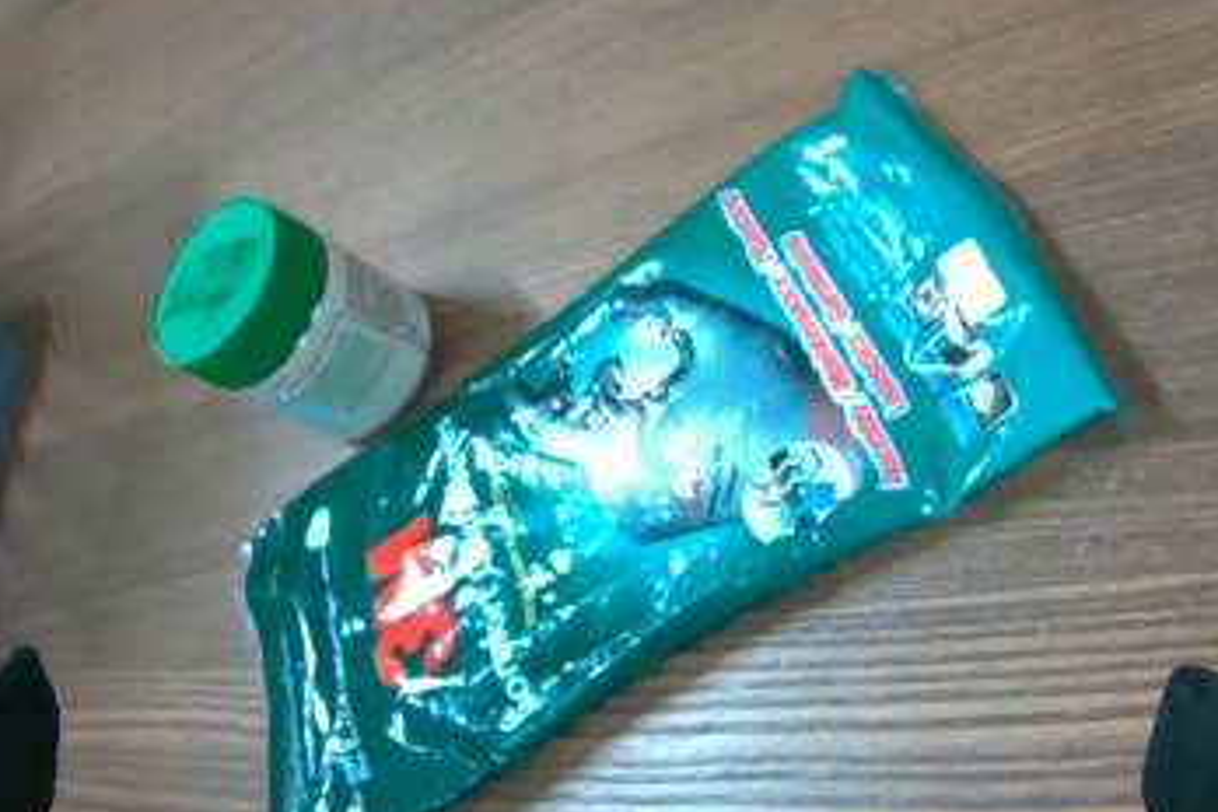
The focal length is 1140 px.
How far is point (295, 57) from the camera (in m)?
0.606
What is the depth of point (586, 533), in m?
0.342
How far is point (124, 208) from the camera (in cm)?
64.9
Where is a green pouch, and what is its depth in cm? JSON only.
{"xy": [817, 365], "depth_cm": 32.1}
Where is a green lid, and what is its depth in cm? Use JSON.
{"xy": [243, 288], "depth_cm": 38.1}
